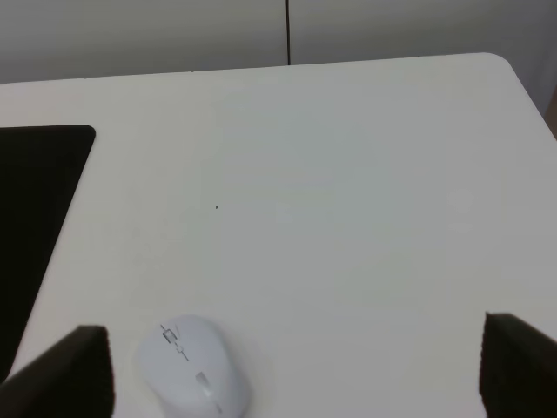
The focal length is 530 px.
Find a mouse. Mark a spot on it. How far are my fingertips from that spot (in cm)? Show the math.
Where the fingertips would meet: pixel (291, 341), depth ≈ 12.0 cm
Mouse: pixel (184, 361), depth ≈ 38.0 cm
Forward = object depth − fingertip depth = 38.0 − 12.0 = 26.0 cm
Right of the fingertips ≈ -7.1 cm
Down from the fingertips ≈ 7.9 cm
Total distance = √(forward² + right² + down²) = √(26.0² + (-7.1)² + 7.9²) = 28.1 cm
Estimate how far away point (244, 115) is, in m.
0.583
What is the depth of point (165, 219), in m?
0.489
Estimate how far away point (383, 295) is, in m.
0.431
